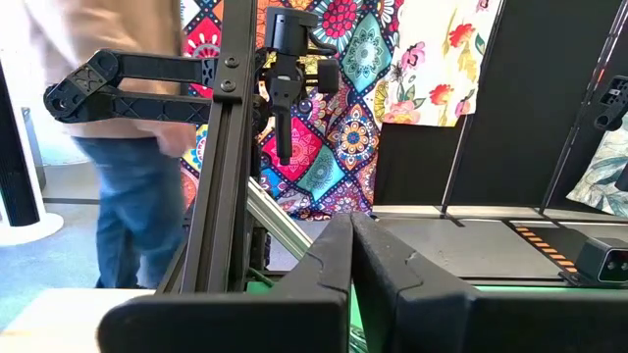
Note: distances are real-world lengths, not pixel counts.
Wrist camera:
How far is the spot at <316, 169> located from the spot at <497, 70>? roughly 131 centimetres
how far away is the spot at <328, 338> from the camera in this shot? roughly 3 centimetres
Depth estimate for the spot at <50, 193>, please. roughly 219 centimetres
